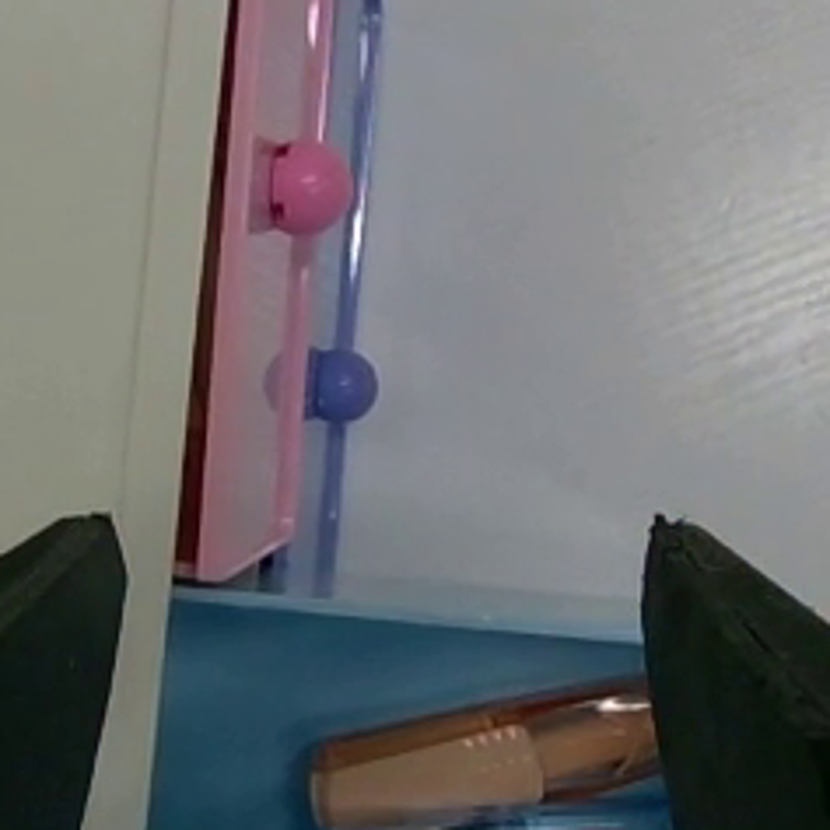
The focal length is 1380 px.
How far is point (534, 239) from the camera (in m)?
0.387
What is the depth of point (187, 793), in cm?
29.6
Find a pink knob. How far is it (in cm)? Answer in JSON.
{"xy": [313, 187], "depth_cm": 26.9}
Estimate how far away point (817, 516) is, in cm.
37.8
